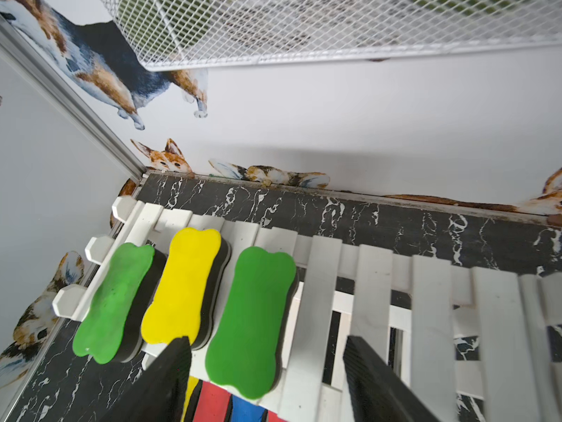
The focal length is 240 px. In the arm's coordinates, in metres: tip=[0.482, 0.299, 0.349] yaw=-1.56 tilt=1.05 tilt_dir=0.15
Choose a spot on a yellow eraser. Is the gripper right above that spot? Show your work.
Yellow eraser: at (182, 284)
Where the gripper would land: (297, 359)
Offset right in the picture ≈ -0.068 m
Offset up in the picture ≈ 0.038 m
Picture right, in the arm's axes = (cos(yaw), sin(yaw)) = (cos(-1.56), sin(-1.56)) = (0.011, -1.000)
Picture up, in the arm's axes = (-sin(yaw), cos(yaw)) = (1.000, 0.011)
Move = offset right * picture right + offset up * picture up = -0.068 * (0.011, -1.000) + 0.038 * (1.000, 0.011) = (0.037, 0.068) m
Goal = tip + move = (0.482, 0.299) + (0.037, 0.068) = (0.519, 0.367) m
Distance to move = sqrt(0.037^2 + 0.068^2) = 0.077 m
Lined up (within 0.02 m)? 0.077 >= 0.02, so no
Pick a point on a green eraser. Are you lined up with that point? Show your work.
Green eraser: at (251, 318)
Where the gripper would land: (297, 359)
Offset right in the picture ≈ -0.021 m
Offset up in the picture ≈ 0.017 m
Picture right, in the arm's axes = (cos(yaw), sin(yaw)) = (cos(-1.56), sin(-1.56)) = (0.011, -1.000)
Picture up, in the arm's axes = (-sin(yaw), cos(yaw)) = (1.000, 0.011)
Move = offset right * picture right + offset up * picture up = -0.021 * (0.011, -1.000) + 0.017 * (1.000, 0.011) = (0.017, 0.021) m
Goal = tip + move = (0.482, 0.299) + (0.017, 0.021) = (0.499, 0.320) m
Distance to move = sqrt(0.017^2 + 0.021^2) = 0.027 m
Lined up (within 0.02 m)? 0.027 >= 0.02, so no
